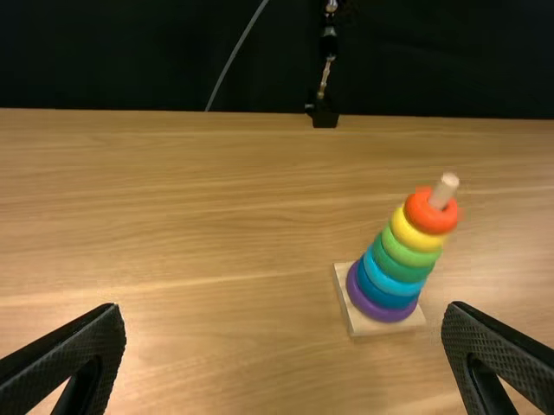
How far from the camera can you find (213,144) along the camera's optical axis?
54.5cm

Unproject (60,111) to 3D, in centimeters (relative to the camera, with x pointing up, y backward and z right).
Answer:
(15.2, -54.2, -35.6)

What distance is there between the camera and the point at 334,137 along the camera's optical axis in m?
0.618

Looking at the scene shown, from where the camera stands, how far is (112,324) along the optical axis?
0.076 m

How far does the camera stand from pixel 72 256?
14.46 inches

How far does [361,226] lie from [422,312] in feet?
0.446

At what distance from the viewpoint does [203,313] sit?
0.347 m

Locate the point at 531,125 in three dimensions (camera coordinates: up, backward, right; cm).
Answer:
(19.0, -79.1, 59.3)

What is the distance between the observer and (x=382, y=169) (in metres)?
0.569

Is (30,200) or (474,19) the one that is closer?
(30,200)

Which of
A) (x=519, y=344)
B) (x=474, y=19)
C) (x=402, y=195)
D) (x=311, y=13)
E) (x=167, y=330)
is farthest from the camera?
(x=474, y=19)

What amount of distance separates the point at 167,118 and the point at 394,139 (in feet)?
1.363

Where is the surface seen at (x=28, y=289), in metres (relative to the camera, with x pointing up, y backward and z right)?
(-0.083, -0.334, -0.251)

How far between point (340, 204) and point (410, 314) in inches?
7.28

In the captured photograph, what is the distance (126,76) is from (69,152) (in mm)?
174

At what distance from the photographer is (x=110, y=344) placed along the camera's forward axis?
0.074m

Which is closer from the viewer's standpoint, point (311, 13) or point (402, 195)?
point (402, 195)

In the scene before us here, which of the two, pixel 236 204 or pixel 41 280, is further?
pixel 236 204

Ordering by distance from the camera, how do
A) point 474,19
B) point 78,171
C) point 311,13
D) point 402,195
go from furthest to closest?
point 474,19 → point 311,13 → point 402,195 → point 78,171

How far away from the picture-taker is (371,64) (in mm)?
726

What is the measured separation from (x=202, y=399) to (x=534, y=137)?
2.781 feet

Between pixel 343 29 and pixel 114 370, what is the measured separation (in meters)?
0.724

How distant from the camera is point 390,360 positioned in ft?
1.118
